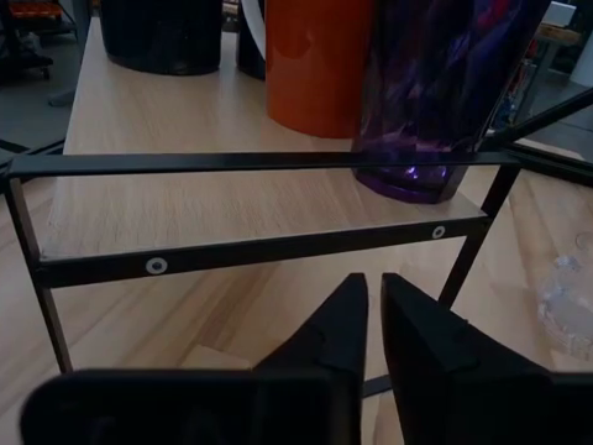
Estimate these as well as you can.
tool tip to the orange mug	190 millimeters
